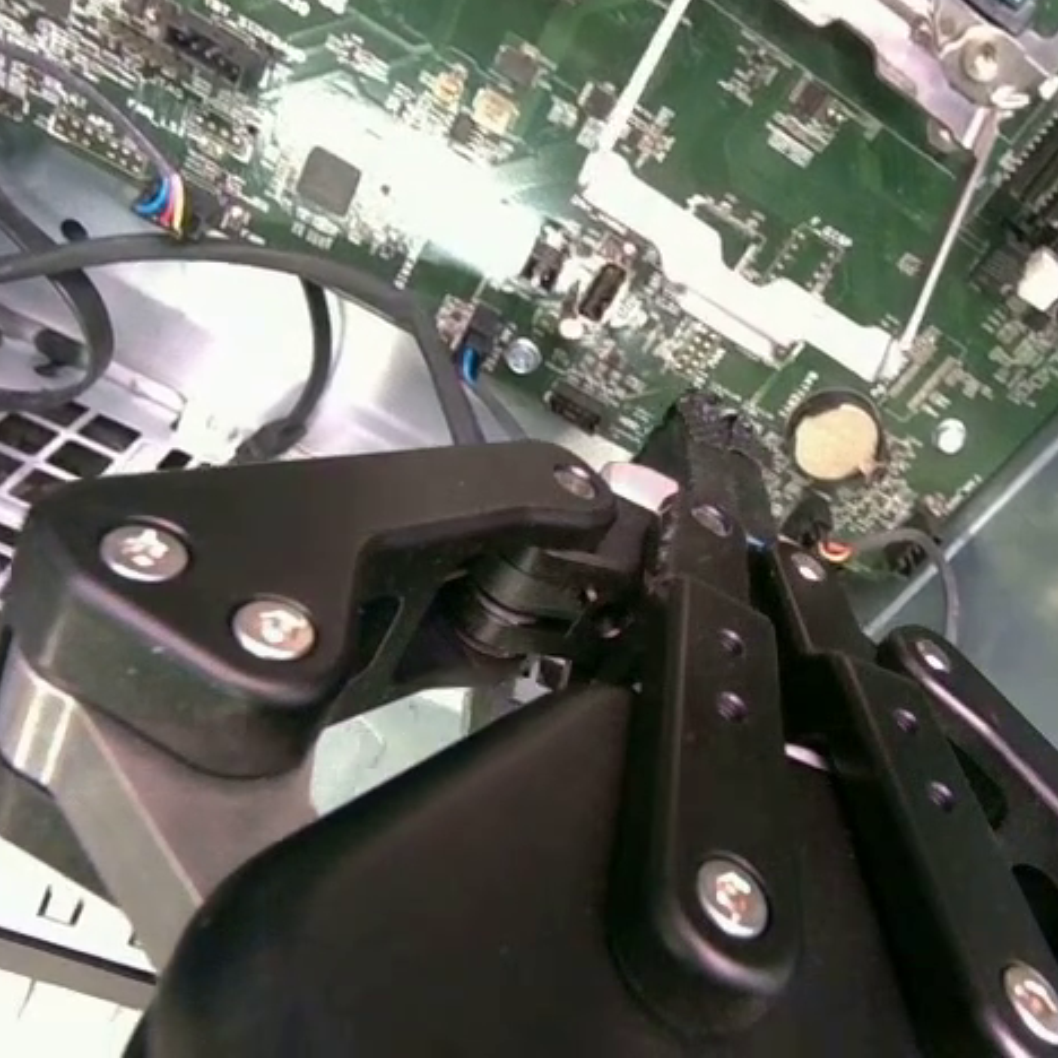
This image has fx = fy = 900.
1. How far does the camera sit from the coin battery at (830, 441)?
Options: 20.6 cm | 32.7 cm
20.6 cm
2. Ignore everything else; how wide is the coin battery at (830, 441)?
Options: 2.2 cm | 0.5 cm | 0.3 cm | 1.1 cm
2.2 cm
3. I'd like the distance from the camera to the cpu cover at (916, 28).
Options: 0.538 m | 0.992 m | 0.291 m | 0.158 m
0.158 m
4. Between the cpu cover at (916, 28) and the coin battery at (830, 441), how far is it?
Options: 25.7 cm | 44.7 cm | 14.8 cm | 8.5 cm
8.5 cm
